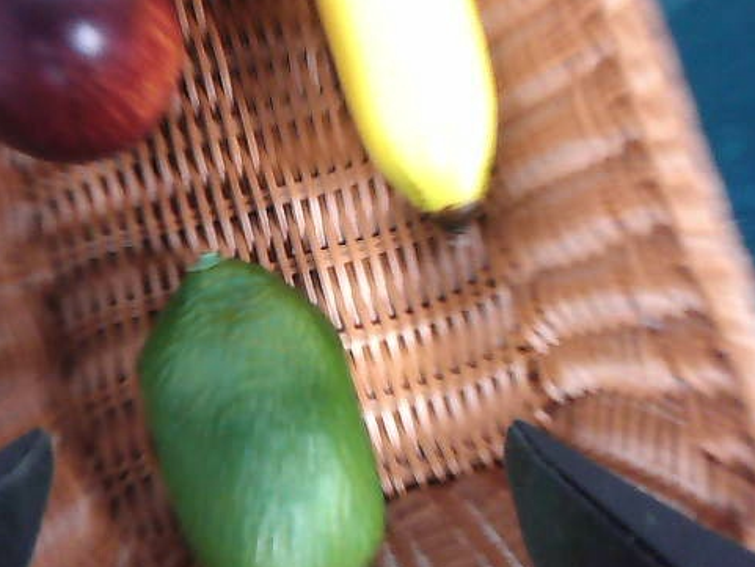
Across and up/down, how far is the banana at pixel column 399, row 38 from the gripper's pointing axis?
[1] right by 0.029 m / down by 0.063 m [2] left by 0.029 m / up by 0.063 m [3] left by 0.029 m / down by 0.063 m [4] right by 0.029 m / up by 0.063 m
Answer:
[4] right by 0.029 m / up by 0.063 m
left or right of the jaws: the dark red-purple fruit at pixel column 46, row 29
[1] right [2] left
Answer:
[2] left
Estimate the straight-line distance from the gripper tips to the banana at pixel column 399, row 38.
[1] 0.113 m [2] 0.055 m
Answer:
[1] 0.113 m
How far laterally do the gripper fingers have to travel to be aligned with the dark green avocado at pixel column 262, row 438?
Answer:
Left by 0.005 m
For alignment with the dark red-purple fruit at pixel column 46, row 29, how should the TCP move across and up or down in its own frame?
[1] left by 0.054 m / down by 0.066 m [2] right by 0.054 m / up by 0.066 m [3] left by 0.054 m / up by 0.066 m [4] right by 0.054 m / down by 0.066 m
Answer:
[3] left by 0.054 m / up by 0.066 m
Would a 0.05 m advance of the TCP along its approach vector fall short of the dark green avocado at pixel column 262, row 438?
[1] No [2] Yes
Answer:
[1] No
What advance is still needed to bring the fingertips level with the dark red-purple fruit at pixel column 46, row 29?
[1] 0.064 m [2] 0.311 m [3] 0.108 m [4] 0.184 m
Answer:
[1] 0.064 m
